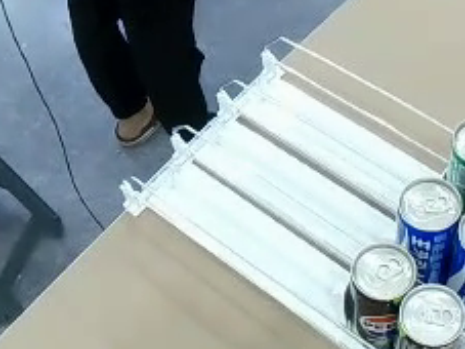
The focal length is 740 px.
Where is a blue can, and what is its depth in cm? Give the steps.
Position in the image: (431, 200)
Edge pixels: (399, 226), (455, 234)
Span in pixels = sqrt((455 - 399)^2 + (234 - 226)^2) = 57 px
Real span ≈ 4.6 cm
Distance from the camera = focal length * real span / span in pixels = 740 * 4.6 / 57 = 59.7 cm
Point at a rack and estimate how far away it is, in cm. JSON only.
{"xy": [289, 183], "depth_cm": 76.6}
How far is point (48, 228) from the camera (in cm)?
180.9
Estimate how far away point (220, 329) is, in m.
0.704
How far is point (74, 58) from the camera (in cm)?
216.6
